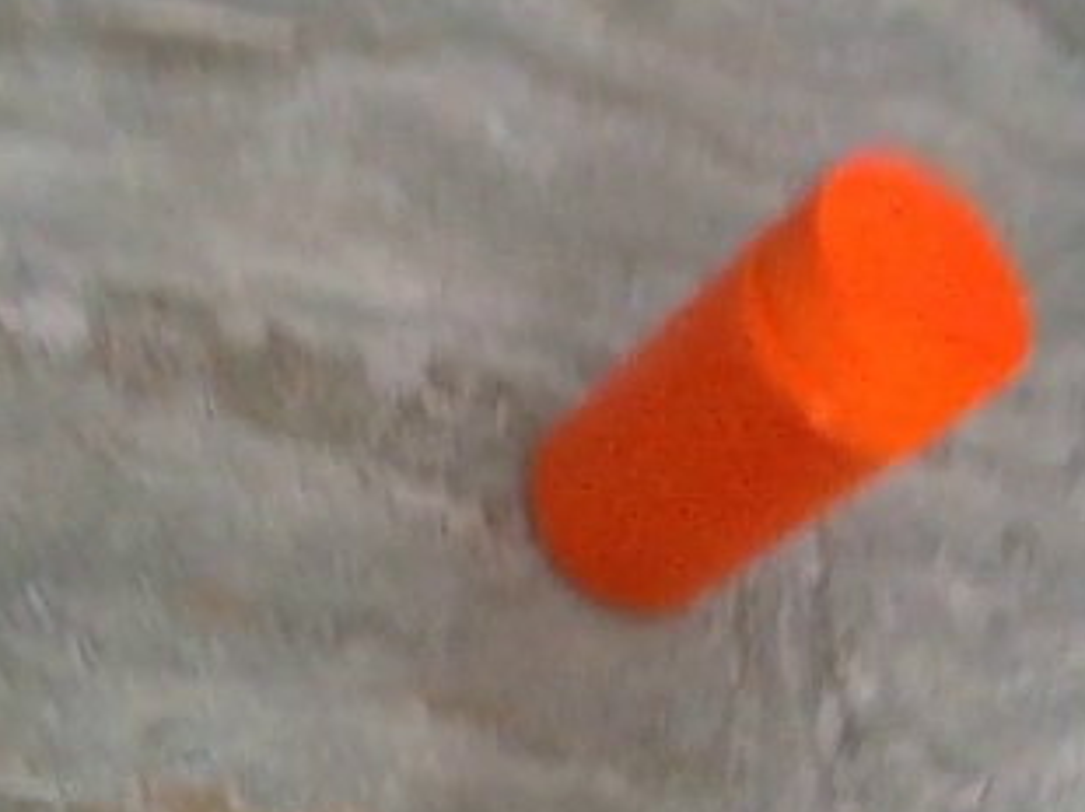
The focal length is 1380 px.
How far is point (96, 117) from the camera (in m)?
0.296
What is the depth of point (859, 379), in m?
0.240
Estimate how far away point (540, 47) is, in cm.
39.1
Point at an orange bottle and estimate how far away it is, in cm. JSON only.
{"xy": [869, 313], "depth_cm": 23.5}
